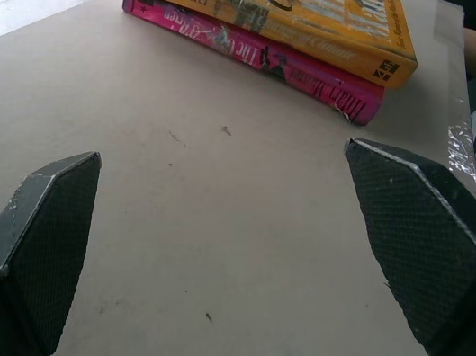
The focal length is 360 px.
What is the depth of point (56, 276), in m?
0.071
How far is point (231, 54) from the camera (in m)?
0.275
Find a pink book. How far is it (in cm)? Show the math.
Position in the image: (263, 58)
Edges: (123, 1), (378, 109)
Span in the image = √((378 − 123)² + (109 − 1)²) = 277 px
True span ≈ 21.2 cm
Depth = focal length × true span ÷ span in the image = 360 × 21.2 ÷ 277 = 27.6 cm
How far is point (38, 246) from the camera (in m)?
0.065
